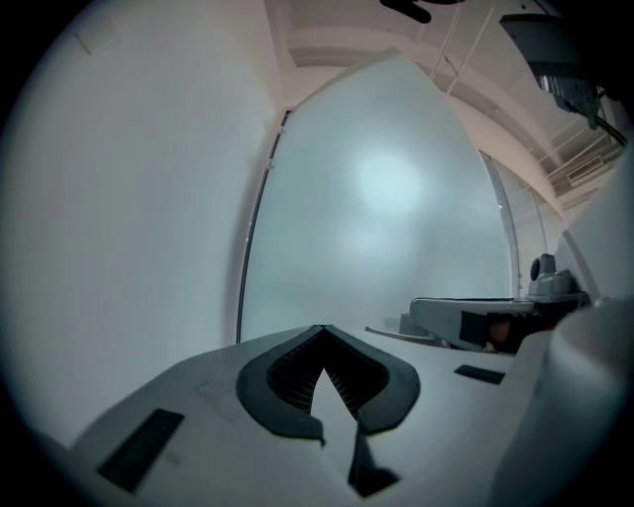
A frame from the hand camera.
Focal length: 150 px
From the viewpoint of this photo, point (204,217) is 0.480m away.
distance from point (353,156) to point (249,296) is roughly 0.950m
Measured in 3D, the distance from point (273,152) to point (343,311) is 0.994m.
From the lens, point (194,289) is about 0.458m away.
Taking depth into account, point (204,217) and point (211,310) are 0.393m apart.
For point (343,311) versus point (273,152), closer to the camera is point (343,311).
